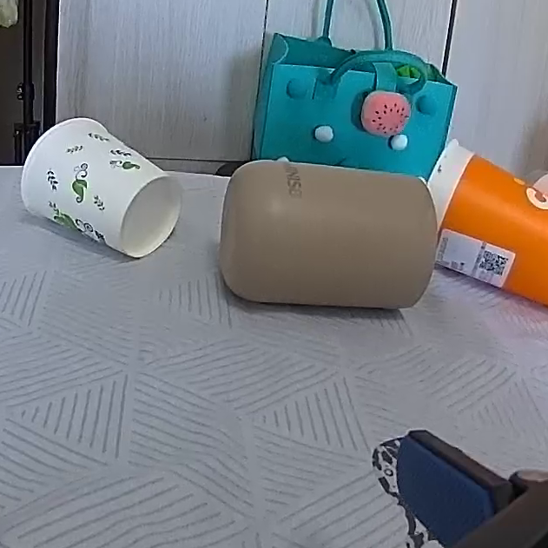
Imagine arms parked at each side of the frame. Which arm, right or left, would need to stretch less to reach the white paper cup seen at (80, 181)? left
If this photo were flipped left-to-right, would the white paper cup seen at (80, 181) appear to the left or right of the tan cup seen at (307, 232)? right
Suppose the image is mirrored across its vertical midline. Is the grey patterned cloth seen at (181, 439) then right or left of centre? right
